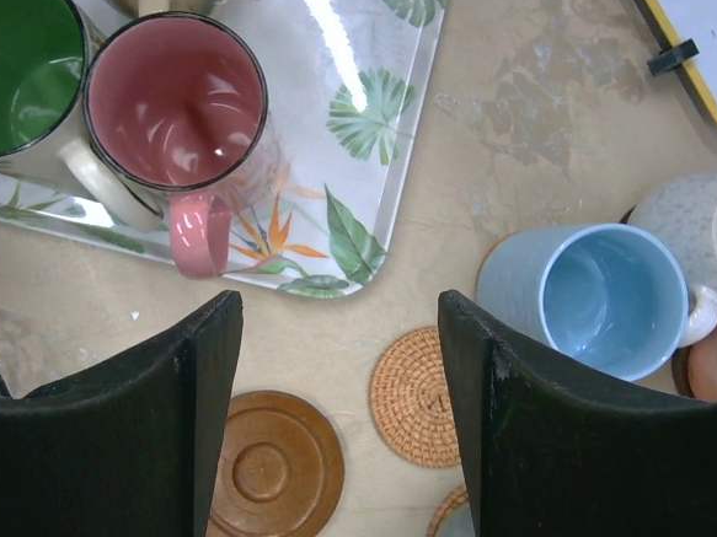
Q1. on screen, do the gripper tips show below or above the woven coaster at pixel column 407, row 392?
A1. Above

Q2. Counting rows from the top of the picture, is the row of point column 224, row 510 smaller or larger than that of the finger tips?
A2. Larger

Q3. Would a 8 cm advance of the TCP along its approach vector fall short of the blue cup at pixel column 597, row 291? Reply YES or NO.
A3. YES

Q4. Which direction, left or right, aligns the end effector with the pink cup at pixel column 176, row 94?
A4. Left

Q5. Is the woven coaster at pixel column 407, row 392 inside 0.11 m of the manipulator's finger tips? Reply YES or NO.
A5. NO

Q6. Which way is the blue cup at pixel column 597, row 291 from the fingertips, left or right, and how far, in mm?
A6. Right: 186 mm

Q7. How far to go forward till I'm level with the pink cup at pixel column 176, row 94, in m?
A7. Approximately 0.188 m

